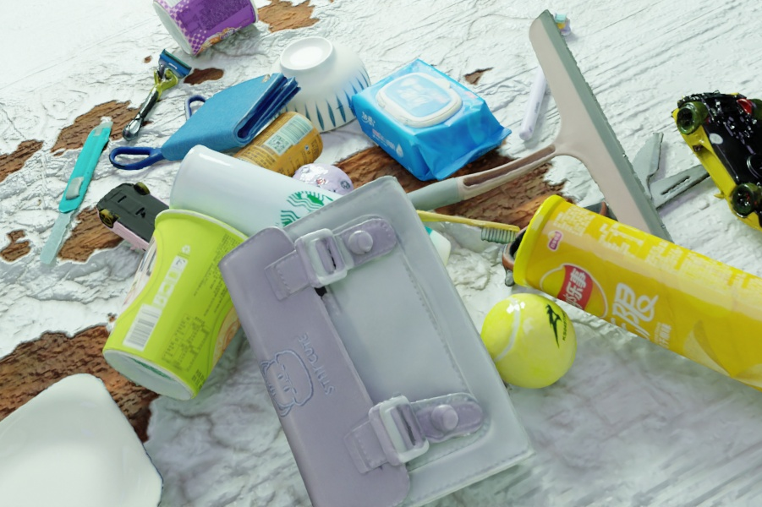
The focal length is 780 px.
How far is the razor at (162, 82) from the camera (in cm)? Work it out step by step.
Edge pixels: (178, 57), (124, 138)
Physical size parallel to the image plane ≈ 11.6 cm
Size in pixels = √((178 − 124)² + (138 − 57)²) = 97 px
Distance from the camera = focal length × physical size / size in pixels = 780 × 11.6 / 97 = 93.3 cm
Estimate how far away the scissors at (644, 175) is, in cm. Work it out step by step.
Edge pixels: (506, 285), (697, 165)
Physical size parallel to the image plane ≈ 18.3 cm
Size in pixels = √((697 − 506)² + (285 − 165)²) = 226 px
Distance from the camera = focal length × physical size / size in pixels = 780 × 18.3 / 226 = 63.2 cm
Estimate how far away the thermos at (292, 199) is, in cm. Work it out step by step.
Edge pixels: (181, 164), (447, 259)
Physical size parallel to the image plane ≈ 22.9 cm
Size in pixels = √((447 − 181)² + (259 − 164)²) = 282 px
Distance from the camera = focal length × physical size / size in pixels = 780 × 22.9 / 282 = 63.3 cm
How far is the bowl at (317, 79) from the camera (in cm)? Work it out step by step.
Edge pixels: (323, 37), (323, 132)
Physical size parallel to the image plane ≈ 10.2 cm
Size in pixels = 132 − 37 = 95 px
Distance from the camera = focal length × physical size / size in pixels = 780 × 10.2 / 95 = 83.7 cm
